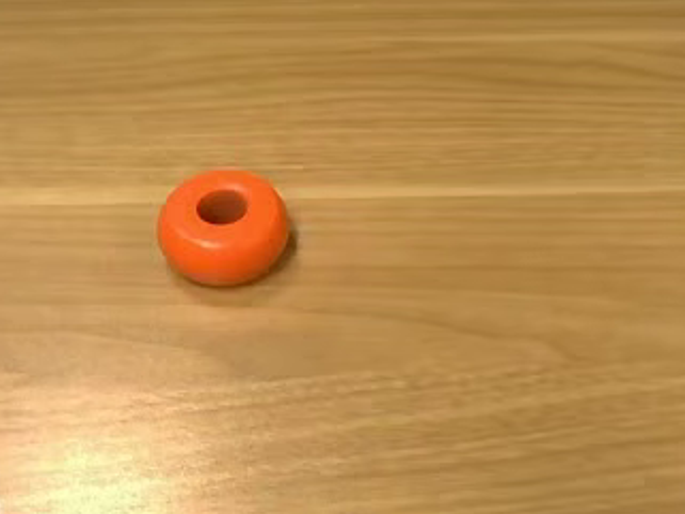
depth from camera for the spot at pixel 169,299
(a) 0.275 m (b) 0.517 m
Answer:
a
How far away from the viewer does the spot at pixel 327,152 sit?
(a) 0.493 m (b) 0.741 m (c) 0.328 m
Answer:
c
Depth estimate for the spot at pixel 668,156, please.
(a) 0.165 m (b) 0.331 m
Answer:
b
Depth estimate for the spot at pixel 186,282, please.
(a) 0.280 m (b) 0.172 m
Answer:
a
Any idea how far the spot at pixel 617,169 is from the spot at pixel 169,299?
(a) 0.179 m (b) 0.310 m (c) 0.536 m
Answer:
a
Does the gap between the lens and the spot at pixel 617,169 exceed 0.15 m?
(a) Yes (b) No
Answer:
a
